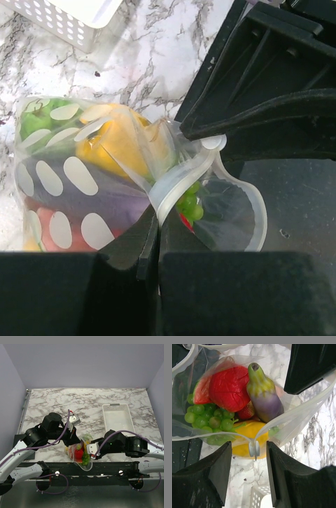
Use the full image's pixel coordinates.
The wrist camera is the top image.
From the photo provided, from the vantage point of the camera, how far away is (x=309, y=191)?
0.550 m

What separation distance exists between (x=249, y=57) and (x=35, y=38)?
364mm

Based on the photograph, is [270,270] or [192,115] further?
[192,115]

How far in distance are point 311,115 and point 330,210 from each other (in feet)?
1.731

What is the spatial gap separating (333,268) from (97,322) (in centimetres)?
64.6

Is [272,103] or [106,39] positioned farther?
[106,39]

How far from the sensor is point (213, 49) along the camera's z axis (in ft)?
1.688

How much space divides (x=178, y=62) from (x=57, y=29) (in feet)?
0.649

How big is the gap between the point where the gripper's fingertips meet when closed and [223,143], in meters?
0.059

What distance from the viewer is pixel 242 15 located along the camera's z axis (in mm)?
553

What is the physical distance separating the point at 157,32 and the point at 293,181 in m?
0.382

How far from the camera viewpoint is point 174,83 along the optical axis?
1.555 feet

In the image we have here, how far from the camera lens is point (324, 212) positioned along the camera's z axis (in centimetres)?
55.8

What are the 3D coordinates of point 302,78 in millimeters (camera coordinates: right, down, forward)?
(67, -44, 133)

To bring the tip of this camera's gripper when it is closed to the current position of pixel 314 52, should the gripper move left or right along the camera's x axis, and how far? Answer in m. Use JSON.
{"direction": "right", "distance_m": 0.067}

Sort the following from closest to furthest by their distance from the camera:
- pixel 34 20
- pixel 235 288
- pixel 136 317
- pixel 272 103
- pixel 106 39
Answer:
pixel 235 288
pixel 136 317
pixel 272 103
pixel 34 20
pixel 106 39

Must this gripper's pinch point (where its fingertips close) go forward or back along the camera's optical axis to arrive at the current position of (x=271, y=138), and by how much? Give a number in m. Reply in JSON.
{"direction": "forward", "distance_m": 0.041}

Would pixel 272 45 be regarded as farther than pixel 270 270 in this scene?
Yes

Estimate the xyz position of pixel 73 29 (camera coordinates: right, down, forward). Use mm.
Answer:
(-127, -187, 375)

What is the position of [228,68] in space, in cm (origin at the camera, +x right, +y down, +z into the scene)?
(3.7, -6.1, 16.8)

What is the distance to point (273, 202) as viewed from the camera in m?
0.514

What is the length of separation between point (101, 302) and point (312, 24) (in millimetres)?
140

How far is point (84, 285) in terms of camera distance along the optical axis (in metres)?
0.033

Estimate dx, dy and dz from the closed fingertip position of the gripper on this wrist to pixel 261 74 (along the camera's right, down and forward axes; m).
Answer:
(0.054, -0.073, 0.002)

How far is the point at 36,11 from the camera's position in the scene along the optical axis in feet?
1.215

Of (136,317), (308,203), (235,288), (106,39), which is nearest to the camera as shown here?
(235,288)

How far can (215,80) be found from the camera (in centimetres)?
17.0
